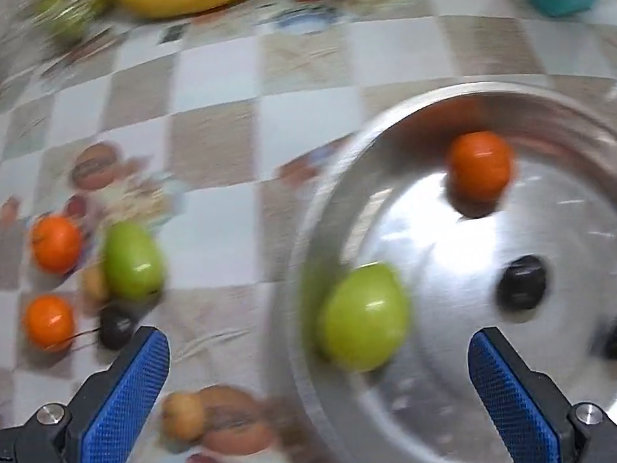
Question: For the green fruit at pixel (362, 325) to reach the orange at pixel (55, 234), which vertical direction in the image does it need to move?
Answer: up

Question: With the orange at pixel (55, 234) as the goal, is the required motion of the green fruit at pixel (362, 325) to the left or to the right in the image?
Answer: left

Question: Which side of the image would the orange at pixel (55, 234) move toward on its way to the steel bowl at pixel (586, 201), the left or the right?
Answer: right

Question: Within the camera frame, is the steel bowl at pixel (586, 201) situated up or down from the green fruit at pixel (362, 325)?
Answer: up

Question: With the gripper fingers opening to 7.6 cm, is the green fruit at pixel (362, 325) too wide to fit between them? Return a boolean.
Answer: false

